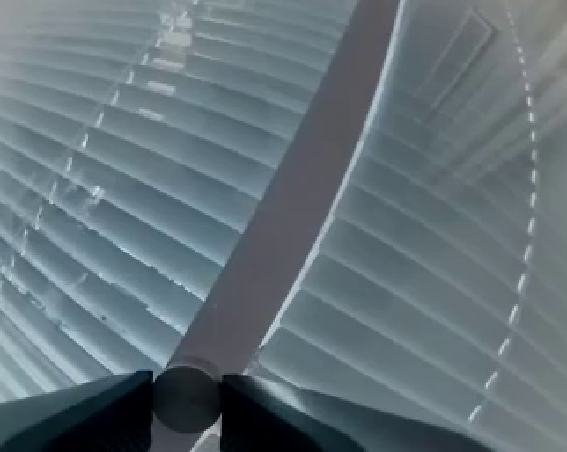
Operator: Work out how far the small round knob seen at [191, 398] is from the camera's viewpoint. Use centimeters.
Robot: Somewhere near 9.1 centimeters.
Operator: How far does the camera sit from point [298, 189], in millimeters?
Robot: Around 144 millimeters.
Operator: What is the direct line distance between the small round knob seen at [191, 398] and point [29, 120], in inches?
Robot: Around 10.8 inches.
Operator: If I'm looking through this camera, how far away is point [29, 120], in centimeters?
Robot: It's roughly 16.7 centimeters from the lens.
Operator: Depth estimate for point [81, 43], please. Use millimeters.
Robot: Roughly 198 millimeters.
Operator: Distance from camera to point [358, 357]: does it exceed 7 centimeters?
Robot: Yes.
